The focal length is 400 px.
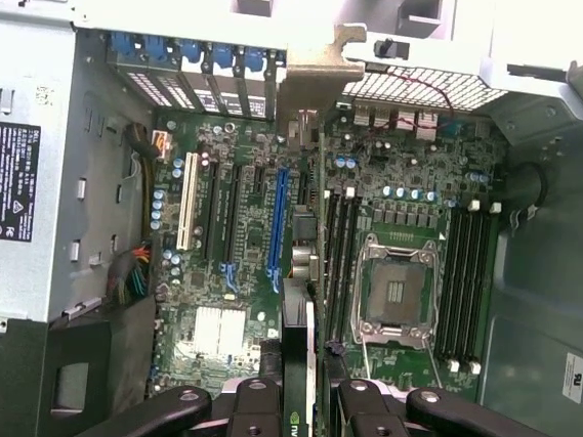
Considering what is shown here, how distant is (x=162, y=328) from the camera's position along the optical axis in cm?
36.3

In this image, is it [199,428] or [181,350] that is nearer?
[199,428]

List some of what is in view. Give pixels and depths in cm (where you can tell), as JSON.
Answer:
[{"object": "gpu", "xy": [308, 316]}, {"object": "processor socket", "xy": [398, 290], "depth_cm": 37.4}]

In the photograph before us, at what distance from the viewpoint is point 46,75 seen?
0.218m

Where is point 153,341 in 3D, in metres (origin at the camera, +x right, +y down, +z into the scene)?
(-0.127, 0.113, 0.364)

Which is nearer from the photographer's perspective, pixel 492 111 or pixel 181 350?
pixel 492 111

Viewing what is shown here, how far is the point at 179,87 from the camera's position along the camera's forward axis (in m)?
0.296

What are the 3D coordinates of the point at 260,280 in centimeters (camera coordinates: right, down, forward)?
(-2.8, 5.7, 36.8)

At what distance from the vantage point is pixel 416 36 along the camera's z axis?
37.7 centimetres

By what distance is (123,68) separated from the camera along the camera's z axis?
262 millimetres

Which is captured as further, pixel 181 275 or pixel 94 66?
pixel 181 275

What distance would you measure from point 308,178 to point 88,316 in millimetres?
212

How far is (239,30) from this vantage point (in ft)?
0.715

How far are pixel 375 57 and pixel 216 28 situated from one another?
8.8 cm

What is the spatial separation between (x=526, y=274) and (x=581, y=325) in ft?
0.248

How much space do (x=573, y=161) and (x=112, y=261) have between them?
348 mm

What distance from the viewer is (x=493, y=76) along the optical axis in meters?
0.241

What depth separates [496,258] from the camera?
0.379m
